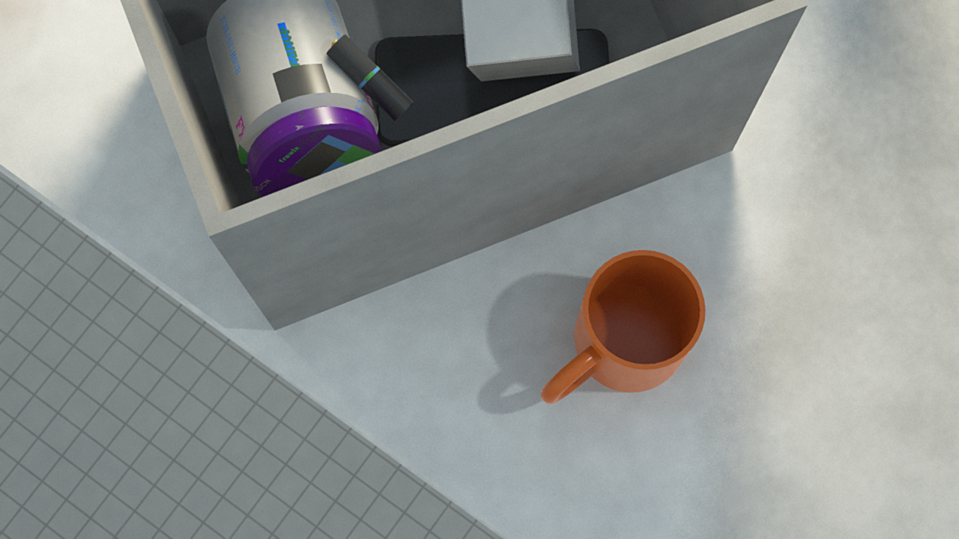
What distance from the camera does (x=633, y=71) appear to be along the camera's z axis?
699 mm

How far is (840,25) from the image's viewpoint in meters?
0.94

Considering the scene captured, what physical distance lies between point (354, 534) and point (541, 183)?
2.905 ft

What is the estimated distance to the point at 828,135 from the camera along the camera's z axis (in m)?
0.92

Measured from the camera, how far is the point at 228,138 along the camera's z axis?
3.017 feet

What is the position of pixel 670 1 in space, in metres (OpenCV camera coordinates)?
(0.115, -0.160, 0.896)

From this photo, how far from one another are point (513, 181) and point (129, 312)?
980mm

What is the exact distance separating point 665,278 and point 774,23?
0.624 feet

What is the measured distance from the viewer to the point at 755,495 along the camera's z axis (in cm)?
87.0

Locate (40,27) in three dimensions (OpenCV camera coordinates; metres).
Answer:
(-0.276, -0.152, 0.941)

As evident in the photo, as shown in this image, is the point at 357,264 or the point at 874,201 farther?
the point at 874,201

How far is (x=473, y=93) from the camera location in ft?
3.01

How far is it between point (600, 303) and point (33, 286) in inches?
38.53

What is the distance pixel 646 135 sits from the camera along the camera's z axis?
809 mm

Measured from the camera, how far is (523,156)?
2.484 feet

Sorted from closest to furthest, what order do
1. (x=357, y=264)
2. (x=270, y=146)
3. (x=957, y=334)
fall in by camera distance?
(x=270, y=146) → (x=357, y=264) → (x=957, y=334)

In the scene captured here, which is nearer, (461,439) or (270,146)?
(270,146)

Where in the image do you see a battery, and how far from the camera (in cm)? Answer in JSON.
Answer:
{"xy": [369, 77], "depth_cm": 76.9}
